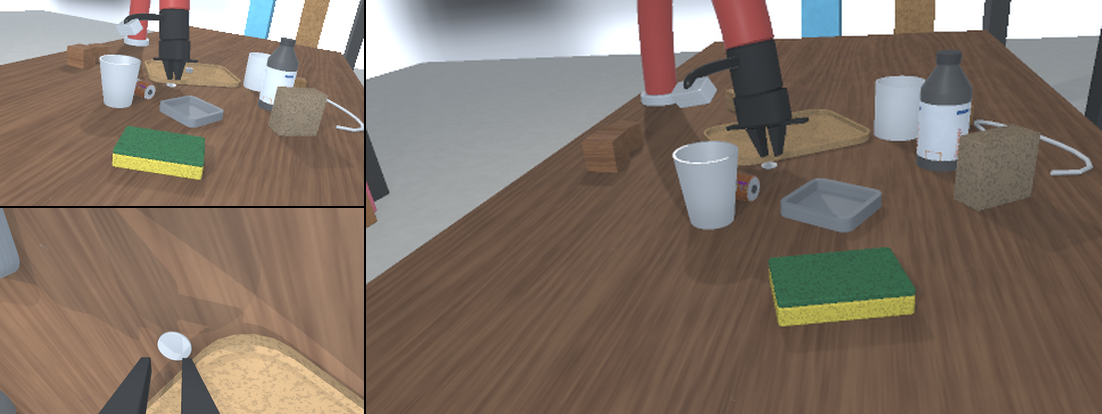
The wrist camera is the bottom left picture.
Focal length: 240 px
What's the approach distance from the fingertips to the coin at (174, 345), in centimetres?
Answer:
1.2 centimetres
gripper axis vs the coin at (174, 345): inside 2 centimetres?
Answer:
yes
